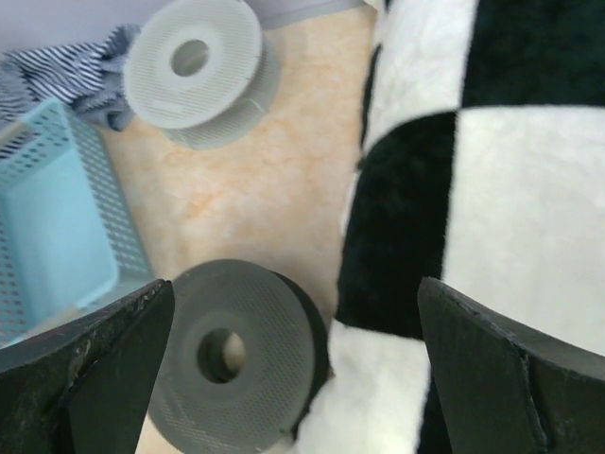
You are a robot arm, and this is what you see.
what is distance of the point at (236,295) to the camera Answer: 42.5 cm.
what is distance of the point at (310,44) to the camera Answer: 55.8 cm.
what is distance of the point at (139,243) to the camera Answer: 54.8 cm.
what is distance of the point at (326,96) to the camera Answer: 53.0 cm.
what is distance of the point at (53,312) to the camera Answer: 56.8 cm.
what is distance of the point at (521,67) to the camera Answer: 25.4 cm.
